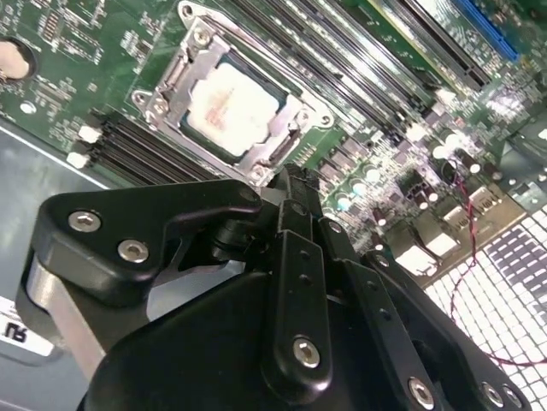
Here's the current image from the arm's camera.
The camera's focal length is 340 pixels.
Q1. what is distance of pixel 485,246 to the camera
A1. 20.2 centimeters

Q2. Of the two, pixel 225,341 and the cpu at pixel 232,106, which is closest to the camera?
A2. pixel 225,341

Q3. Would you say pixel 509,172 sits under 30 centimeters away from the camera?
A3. yes

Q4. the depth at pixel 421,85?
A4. 18.4 centimeters

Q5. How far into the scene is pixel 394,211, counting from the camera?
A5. 23.4 centimeters

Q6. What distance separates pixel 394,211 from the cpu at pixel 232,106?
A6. 13.0 centimeters

